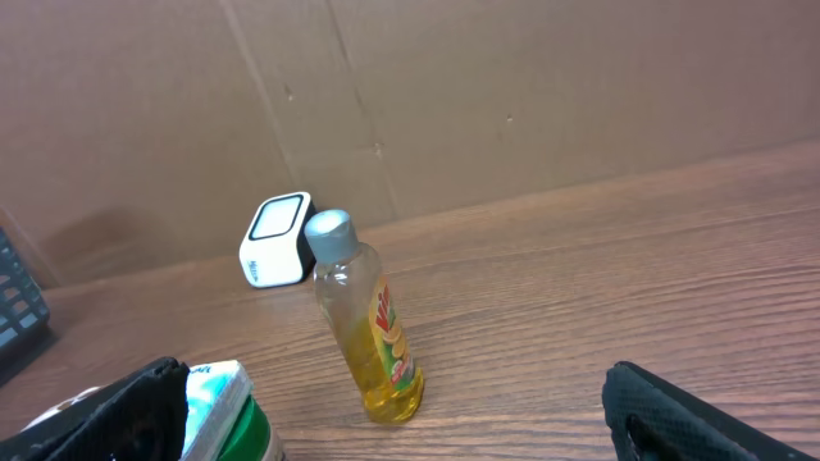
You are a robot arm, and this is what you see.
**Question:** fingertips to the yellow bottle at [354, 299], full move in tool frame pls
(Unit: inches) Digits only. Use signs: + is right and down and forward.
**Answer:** (-1.4, 3.4, 6.4)

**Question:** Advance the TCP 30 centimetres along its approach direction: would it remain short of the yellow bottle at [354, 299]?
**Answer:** No.

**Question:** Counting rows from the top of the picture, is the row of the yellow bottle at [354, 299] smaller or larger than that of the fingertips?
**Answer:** Smaller.

